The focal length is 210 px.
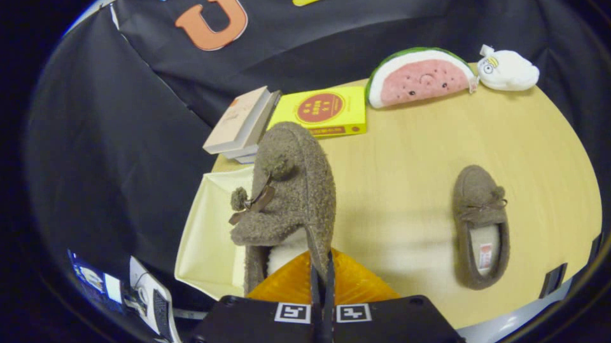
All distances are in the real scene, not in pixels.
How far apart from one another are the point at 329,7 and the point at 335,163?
629 millimetres

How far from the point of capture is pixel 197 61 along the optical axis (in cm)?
72.4

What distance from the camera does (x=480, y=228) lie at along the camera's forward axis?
0.201m

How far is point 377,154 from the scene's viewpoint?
17.22 inches

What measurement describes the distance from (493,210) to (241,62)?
973mm

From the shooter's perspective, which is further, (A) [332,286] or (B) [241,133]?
(B) [241,133]

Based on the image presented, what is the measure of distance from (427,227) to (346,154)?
0.270m

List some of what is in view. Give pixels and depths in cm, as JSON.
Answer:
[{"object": "open box", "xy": [208, 239], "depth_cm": 38.5}]

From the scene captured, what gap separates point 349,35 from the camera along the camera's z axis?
0.572 m

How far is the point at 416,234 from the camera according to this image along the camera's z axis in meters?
0.292

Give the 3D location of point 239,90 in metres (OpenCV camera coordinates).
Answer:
(-0.323, -0.428, 0.864)

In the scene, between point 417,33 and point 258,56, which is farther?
point 258,56

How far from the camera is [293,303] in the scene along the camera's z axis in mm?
74

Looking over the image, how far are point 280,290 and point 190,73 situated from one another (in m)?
1.085

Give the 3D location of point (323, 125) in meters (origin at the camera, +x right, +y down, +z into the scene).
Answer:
(0.042, -0.132, 0.500)

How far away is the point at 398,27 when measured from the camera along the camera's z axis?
491mm

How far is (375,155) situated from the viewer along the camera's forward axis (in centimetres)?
43.8

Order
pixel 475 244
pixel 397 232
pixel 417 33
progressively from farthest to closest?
pixel 417 33, pixel 397 232, pixel 475 244
